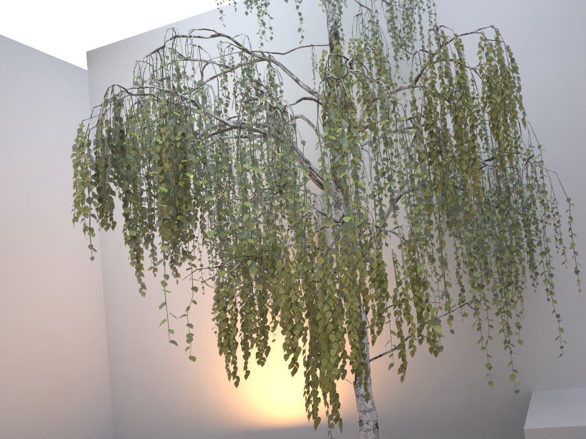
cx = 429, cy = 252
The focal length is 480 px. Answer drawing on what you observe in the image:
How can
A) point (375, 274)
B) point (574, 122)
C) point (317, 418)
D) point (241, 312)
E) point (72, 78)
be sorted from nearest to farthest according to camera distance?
point (375, 274)
point (317, 418)
point (241, 312)
point (574, 122)
point (72, 78)

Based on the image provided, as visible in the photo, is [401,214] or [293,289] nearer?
[293,289]

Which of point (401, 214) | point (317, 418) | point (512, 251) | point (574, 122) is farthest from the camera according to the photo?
point (401, 214)

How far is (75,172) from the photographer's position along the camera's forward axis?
1.73 metres

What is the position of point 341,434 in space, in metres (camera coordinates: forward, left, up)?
(3.20, 0.55, -1.22)

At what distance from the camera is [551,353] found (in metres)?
2.86

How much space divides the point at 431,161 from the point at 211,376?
2.51 m

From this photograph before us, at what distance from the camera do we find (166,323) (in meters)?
3.61

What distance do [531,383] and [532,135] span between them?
4.93 feet

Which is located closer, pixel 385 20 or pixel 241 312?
pixel 241 312

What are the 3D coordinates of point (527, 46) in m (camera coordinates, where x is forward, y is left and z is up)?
(2.96, -0.58, 1.27)

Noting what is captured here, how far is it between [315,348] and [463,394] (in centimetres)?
161

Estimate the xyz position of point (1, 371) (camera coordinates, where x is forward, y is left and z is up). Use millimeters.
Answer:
(3043, 2686, -759)

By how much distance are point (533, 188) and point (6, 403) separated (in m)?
3.47

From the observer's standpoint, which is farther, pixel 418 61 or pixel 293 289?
pixel 418 61

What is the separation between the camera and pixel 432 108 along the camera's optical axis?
1866mm

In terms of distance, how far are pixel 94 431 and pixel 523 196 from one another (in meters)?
3.52

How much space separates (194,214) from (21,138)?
1.97 metres

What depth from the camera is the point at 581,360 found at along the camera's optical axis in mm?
2812

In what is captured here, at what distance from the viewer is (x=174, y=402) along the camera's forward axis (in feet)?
11.7

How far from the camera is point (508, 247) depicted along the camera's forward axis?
8.36 feet

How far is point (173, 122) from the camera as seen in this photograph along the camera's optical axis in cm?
173

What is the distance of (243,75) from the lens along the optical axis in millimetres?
2678
